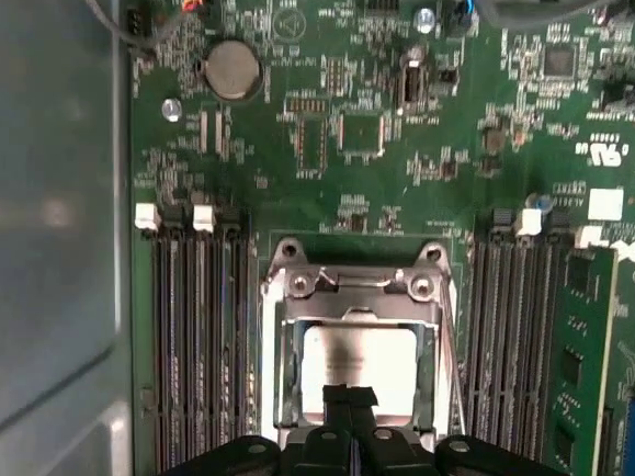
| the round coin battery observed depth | 0.161 meters |
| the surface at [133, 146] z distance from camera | 0.170 meters |
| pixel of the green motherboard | [358, 134] |
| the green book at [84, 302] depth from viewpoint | no green book in view |
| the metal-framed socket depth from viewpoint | 0.167 meters |
